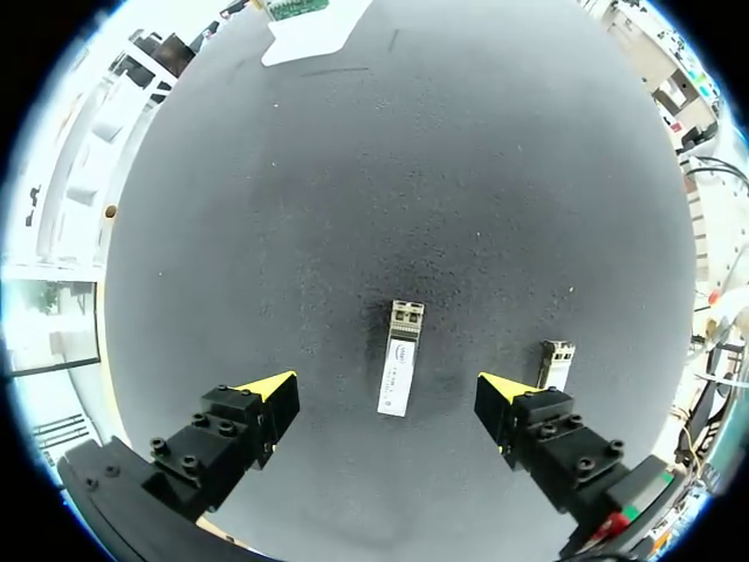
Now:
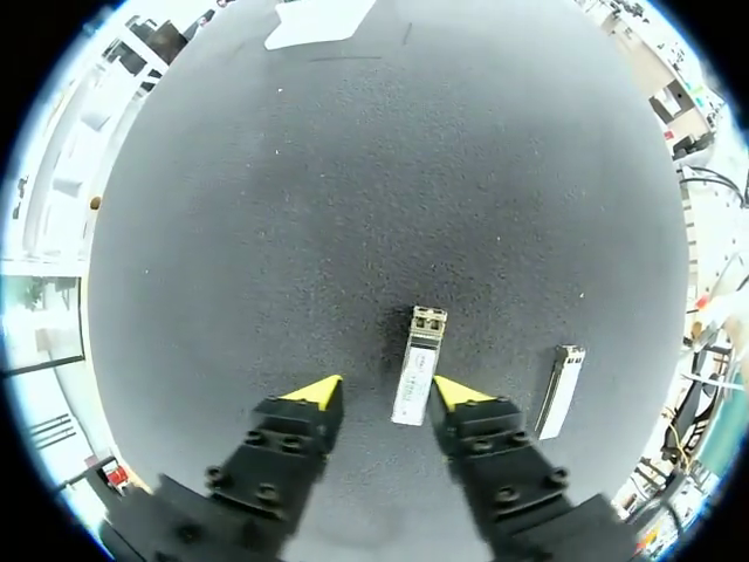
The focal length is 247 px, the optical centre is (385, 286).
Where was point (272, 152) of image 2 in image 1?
[268, 164]
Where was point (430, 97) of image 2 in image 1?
[412, 102]
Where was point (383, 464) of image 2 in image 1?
[371, 455]
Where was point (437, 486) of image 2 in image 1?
[425, 481]
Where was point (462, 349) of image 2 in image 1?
[443, 342]
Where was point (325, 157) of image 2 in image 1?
[315, 166]
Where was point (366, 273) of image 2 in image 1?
[351, 271]
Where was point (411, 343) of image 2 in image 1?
[391, 335]
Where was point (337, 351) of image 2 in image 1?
[325, 344]
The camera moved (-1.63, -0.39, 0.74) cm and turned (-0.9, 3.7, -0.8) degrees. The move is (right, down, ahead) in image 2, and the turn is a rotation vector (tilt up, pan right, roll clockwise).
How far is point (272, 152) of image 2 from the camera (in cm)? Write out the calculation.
Same point in image 1: (268, 164)
Lens distortion: too large to triangulate
Depth by eye ≈ 11.8 cm
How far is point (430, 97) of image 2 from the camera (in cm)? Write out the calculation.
Same point in image 1: (412, 102)
Lens distortion: too large to triangulate
Depth by eye ≈ 11.4 cm
